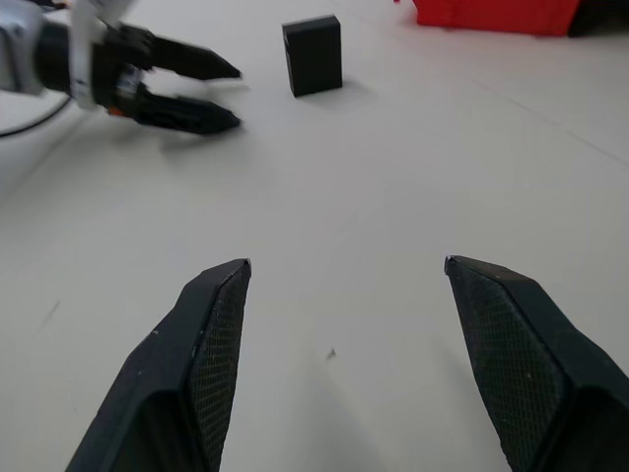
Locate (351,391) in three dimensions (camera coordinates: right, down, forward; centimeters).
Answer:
(1.5, 6.3, 15.8)

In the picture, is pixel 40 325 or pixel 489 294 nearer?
pixel 489 294

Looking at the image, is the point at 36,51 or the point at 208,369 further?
the point at 36,51

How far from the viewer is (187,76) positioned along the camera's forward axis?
12.73 inches

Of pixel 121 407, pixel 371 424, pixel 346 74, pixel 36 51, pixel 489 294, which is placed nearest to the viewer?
pixel 121 407

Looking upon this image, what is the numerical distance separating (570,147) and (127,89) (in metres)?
0.300

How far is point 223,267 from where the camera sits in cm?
8.9

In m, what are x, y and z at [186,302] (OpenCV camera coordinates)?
(-0.024, 0.012, 0.073)

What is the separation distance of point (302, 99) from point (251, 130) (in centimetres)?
5.6

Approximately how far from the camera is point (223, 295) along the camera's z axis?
7.7cm

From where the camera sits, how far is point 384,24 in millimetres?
415

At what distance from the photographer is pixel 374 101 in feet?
1.046

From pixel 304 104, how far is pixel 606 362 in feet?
0.973

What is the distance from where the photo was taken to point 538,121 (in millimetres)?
279

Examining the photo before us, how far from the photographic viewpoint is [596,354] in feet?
0.199

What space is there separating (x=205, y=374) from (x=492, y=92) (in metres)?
0.329

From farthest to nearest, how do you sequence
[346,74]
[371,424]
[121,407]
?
[346,74]
[371,424]
[121,407]

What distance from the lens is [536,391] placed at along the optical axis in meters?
0.063

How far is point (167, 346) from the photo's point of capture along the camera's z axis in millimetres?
64

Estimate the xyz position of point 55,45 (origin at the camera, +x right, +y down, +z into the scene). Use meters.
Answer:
(-0.169, -0.125, 0.249)

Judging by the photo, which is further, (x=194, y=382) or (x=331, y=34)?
(x=331, y=34)

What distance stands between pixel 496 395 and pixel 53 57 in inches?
12.16

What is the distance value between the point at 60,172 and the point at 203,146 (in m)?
0.110
